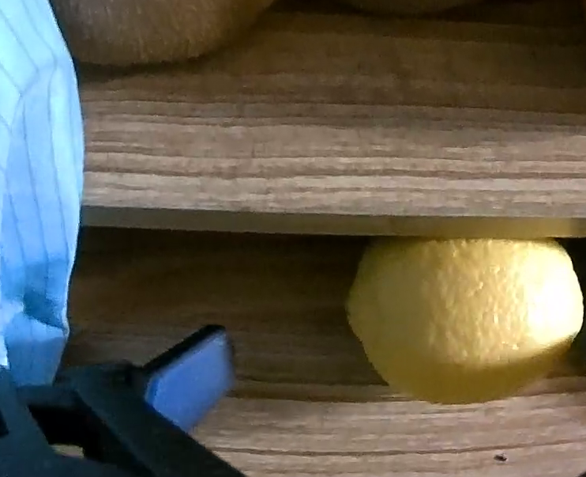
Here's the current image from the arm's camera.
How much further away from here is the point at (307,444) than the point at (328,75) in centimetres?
2
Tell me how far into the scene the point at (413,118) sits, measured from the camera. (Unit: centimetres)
13
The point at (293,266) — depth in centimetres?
18
